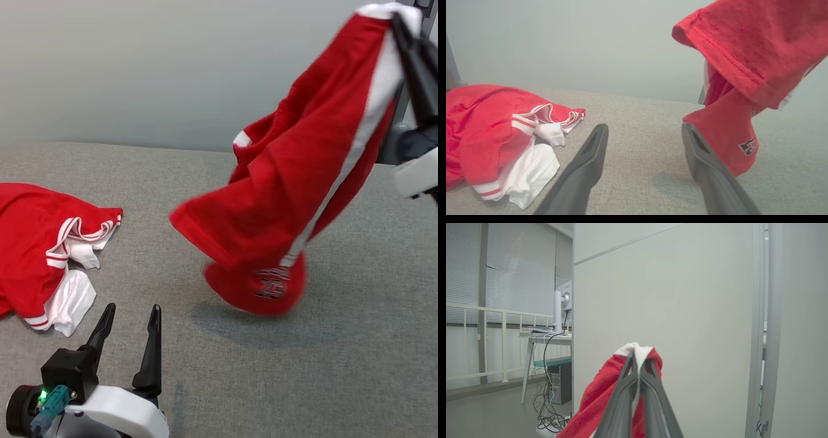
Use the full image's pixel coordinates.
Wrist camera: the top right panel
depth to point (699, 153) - 8.0 cm
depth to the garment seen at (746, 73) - 14.1 cm
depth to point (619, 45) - 64.5 cm
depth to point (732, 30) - 14.0 cm
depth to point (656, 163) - 27.6 cm
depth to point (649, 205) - 21.9 cm
